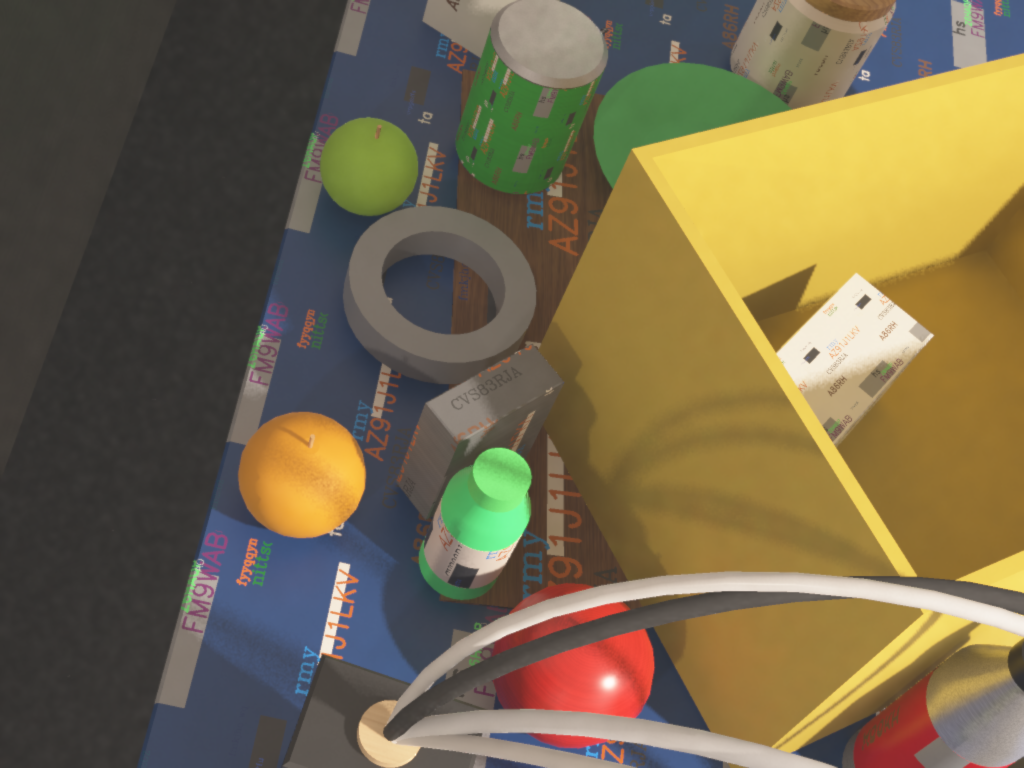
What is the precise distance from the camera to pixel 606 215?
784 mm

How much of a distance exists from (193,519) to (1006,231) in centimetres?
104.5

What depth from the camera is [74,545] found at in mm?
1727

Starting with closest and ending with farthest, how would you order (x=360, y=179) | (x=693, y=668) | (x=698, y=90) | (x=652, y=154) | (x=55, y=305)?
(x=652, y=154) < (x=693, y=668) < (x=360, y=179) < (x=698, y=90) < (x=55, y=305)

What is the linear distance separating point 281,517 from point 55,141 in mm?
920

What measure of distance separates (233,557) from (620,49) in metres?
0.490

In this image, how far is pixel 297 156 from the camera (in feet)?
6.887

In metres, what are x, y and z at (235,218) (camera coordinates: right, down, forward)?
(-0.363, -0.217, 2.019)

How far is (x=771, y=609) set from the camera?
2.453 ft

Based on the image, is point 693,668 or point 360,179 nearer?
point 693,668

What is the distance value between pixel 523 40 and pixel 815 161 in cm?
20.1

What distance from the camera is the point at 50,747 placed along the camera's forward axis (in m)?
1.603

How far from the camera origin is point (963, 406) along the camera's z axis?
997 mm

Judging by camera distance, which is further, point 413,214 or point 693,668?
point 413,214

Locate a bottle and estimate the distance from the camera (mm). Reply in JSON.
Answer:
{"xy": [477, 525], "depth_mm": 778}

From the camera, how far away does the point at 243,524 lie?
2.741ft

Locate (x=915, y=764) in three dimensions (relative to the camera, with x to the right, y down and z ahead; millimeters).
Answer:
(205, 193, 779)

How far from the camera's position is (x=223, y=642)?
0.798 metres
